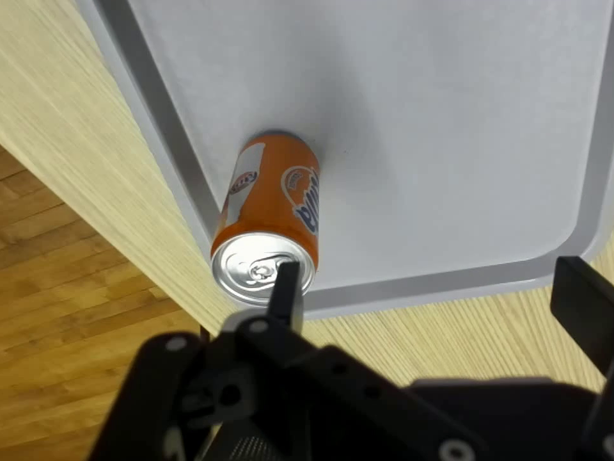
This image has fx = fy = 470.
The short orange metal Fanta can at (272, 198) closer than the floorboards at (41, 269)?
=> yes
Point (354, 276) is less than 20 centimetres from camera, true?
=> no
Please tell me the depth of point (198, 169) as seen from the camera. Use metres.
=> 0.327
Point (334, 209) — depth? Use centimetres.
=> 34.8
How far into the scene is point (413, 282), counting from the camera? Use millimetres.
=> 388
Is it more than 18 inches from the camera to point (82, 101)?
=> no
